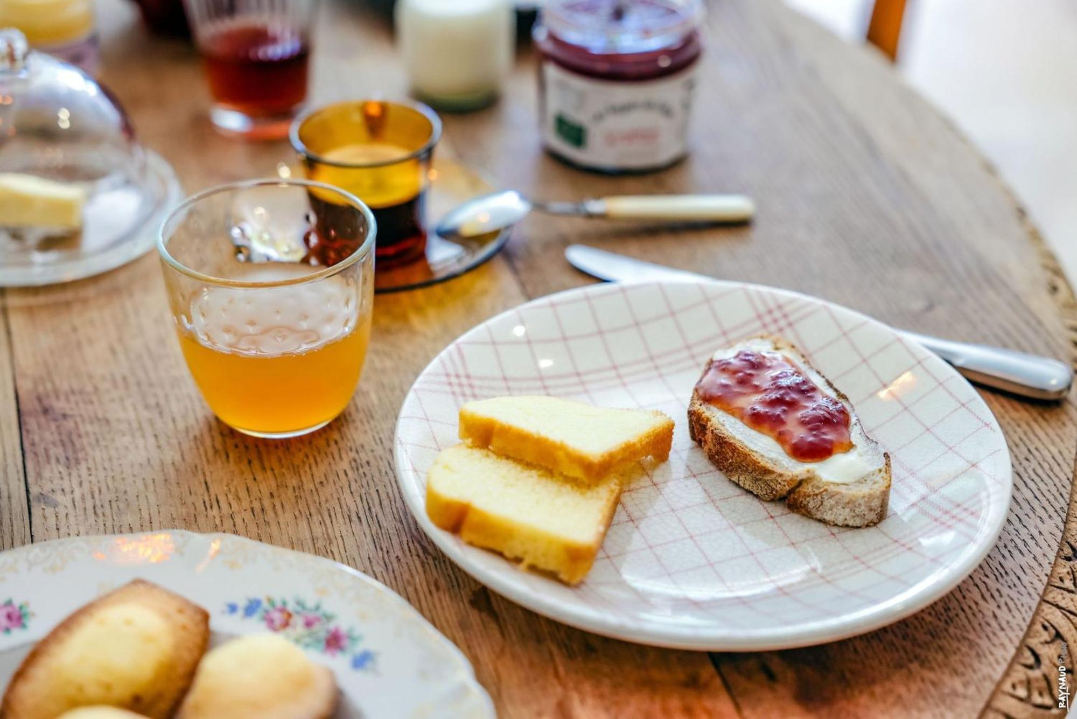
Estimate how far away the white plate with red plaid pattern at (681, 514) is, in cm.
48.0
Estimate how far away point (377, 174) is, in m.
0.608
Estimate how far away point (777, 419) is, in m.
0.488
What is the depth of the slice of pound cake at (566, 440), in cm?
47.9
